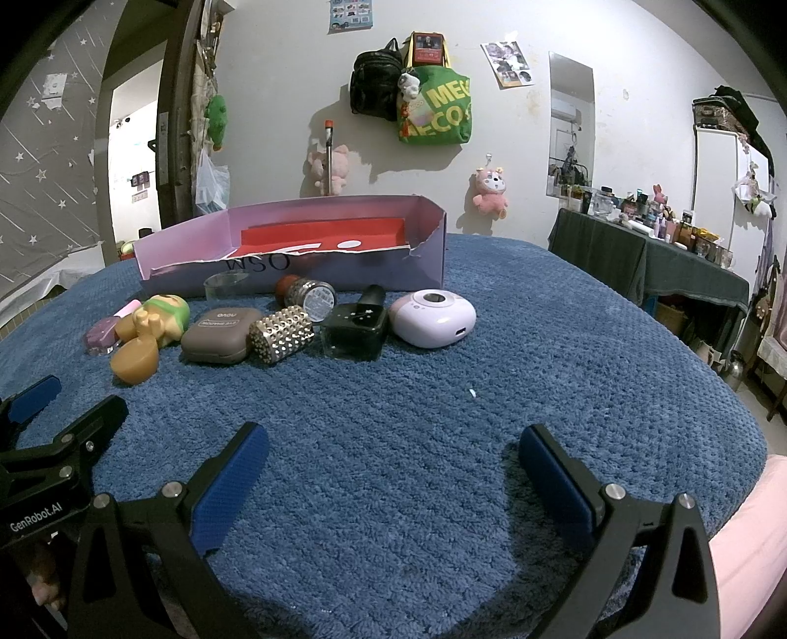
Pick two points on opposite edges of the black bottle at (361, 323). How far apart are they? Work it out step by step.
Physical span: about 3.7 cm
Endpoints: (319, 323), (388, 323)
Span in pixels = 388 - 319 = 69 px
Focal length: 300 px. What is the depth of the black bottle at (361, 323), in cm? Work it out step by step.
Depth = focal length * physical span / span in pixels = 300 * 3.7 / 69 = 16.1 cm
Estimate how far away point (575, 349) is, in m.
0.17
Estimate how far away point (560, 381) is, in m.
0.14
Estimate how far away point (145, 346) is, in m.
0.14
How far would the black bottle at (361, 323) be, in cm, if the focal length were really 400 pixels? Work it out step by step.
Depth = focal length * physical span / span in pixels = 400 * 3.7 / 69 = 21.4 cm
